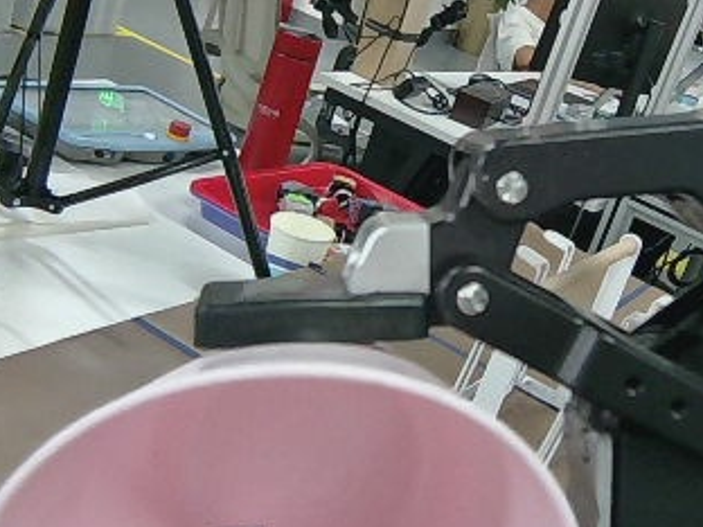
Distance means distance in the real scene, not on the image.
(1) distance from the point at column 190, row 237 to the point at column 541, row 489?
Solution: Approx. 1.113 metres
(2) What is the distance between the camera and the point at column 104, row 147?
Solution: Approx. 1.354 metres
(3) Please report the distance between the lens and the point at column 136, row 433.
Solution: Approx. 0.167 metres
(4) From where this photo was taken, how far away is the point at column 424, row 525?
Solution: Approx. 0.180 metres
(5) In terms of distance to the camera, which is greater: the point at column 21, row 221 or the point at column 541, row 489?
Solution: The point at column 21, row 221
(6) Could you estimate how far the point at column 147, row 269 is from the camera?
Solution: Approx. 1.145 metres
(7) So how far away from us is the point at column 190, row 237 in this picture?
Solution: Approx. 1.250 metres
